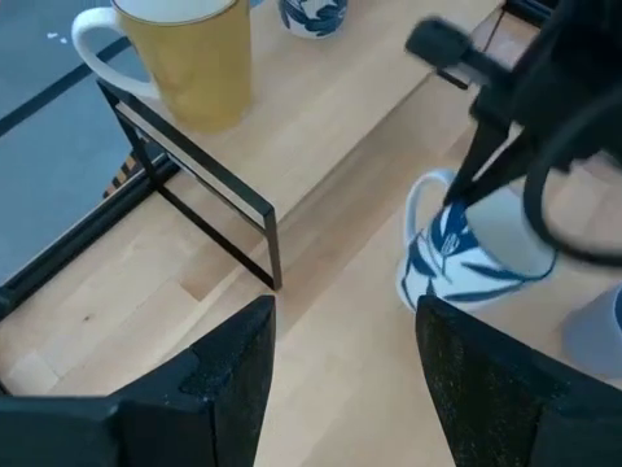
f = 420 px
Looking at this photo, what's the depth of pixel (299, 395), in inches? 16.7 inches
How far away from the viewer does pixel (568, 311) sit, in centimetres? 47.0 centimetres
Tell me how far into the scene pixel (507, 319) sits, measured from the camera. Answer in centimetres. 46.3 centimetres
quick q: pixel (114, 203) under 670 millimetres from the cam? Yep
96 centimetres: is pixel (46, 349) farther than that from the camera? Nope
